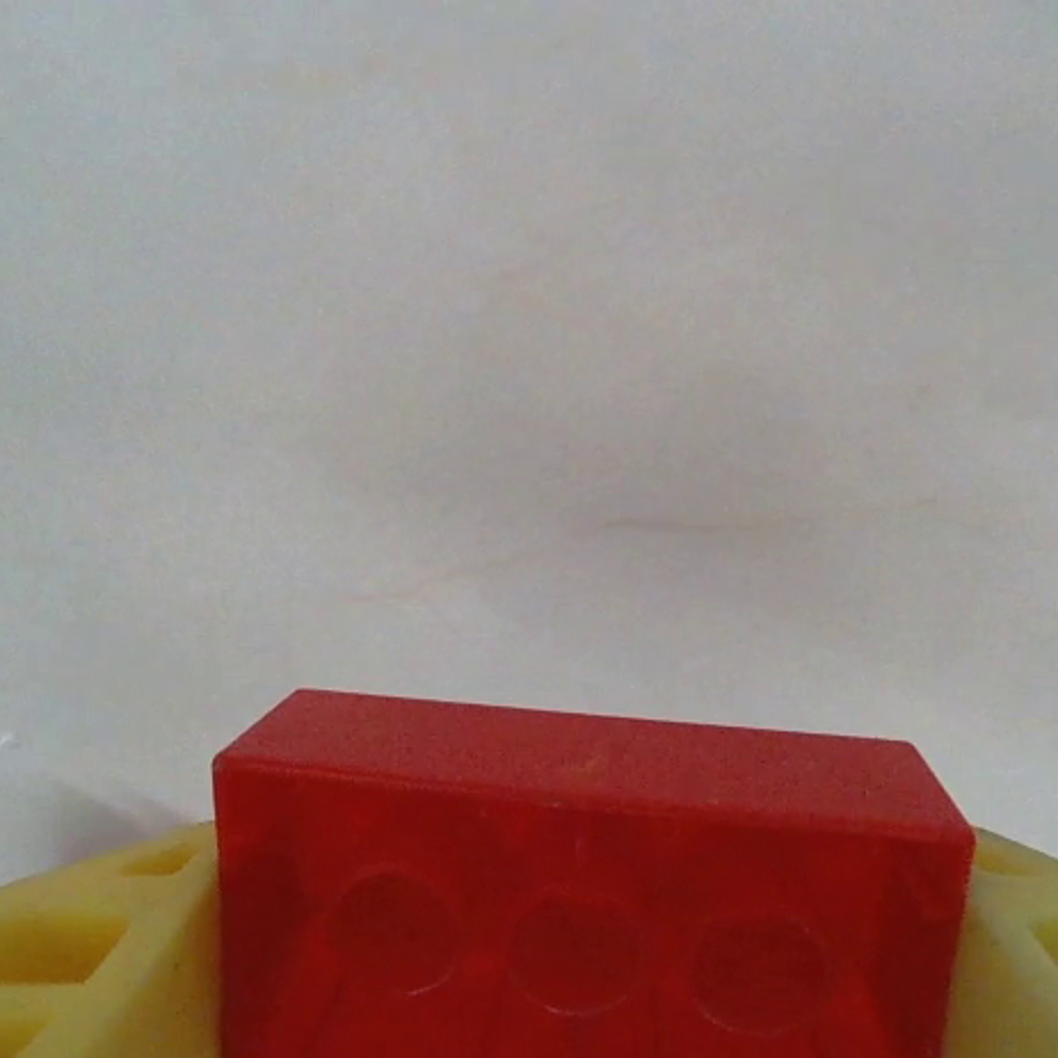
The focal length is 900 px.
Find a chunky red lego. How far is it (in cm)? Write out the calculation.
Position in the image: (485, 901)
Opposite edges: (223, 881), (956, 945)
Span in pixels = √((956 − 223)² + (945 − 881)²) = 736 px
Actual span ≈ 6.1 cm
Depth = focal length × actual span ÷ span in pixels = 900 × 6.1 ÷ 736 = 7.5 cm
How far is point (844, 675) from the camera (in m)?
0.15
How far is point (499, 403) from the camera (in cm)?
15.3
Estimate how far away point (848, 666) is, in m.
0.15
